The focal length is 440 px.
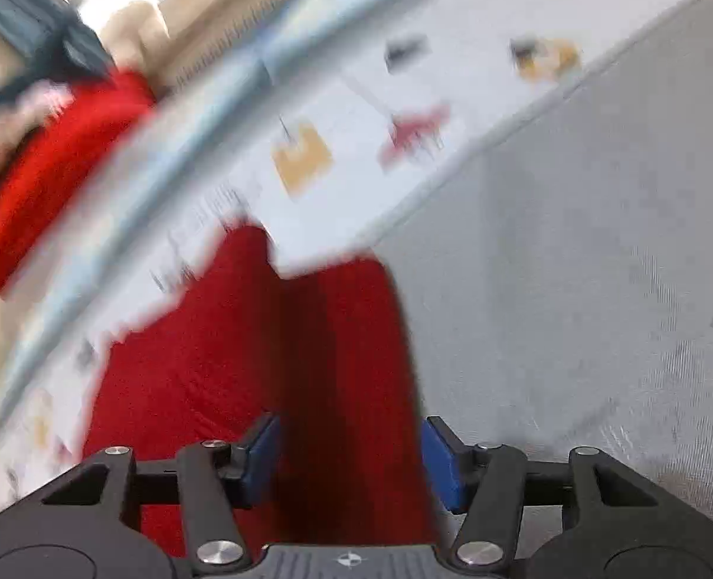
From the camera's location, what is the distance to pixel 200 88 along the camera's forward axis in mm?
776

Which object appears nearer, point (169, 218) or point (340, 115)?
point (340, 115)

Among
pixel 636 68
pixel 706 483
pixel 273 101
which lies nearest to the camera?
pixel 706 483

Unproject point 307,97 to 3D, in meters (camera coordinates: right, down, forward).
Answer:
(-0.064, -0.259, 0.552)

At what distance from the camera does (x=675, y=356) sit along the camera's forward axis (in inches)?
6.77

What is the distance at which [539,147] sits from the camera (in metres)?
0.28

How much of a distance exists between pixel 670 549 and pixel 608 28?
16.49 inches

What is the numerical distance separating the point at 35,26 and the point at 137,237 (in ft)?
5.04

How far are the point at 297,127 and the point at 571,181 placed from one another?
1.188ft

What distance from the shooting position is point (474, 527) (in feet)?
0.20

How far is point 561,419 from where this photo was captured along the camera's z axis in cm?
19.3

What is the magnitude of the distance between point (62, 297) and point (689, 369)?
39.57 inches

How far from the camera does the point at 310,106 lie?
1.747 ft

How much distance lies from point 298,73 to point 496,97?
1.286 ft

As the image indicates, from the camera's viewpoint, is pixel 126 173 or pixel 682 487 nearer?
pixel 682 487

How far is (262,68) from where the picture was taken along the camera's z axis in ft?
2.05

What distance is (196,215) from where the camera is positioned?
1.878 ft

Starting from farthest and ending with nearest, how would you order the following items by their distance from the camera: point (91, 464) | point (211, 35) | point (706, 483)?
point (211, 35)
point (706, 483)
point (91, 464)

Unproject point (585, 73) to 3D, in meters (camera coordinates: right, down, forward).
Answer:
(0.184, -0.179, 0.293)

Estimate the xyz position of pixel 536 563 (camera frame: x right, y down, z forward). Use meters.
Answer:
(0.026, 0.038, 0.050)

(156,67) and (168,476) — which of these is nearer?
(168,476)

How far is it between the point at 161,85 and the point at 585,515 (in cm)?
140.8

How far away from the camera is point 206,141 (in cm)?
66.3
